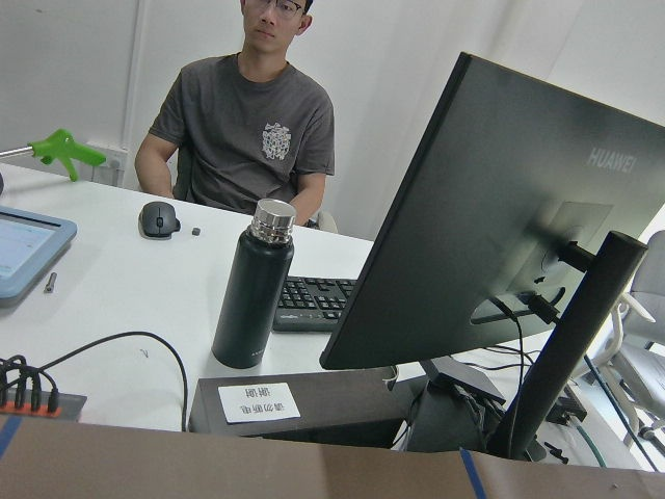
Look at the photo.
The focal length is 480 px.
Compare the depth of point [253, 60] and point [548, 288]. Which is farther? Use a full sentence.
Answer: Comparing point [253, 60] with point [548, 288], the object at greater depth is point [253, 60].
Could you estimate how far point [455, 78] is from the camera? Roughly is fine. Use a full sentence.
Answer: The camera is separated from point [455, 78] by 36 centimetres.
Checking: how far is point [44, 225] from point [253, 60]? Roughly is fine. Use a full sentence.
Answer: The segment joining point [44, 225] and point [253, 60] has a length of 74 centimetres.
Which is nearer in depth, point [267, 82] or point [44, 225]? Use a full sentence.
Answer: Of point [267, 82] and point [44, 225], the shallower in depth is point [44, 225].
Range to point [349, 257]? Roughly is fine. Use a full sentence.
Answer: The z-distance from the camera to point [349, 257] is 108 centimetres.
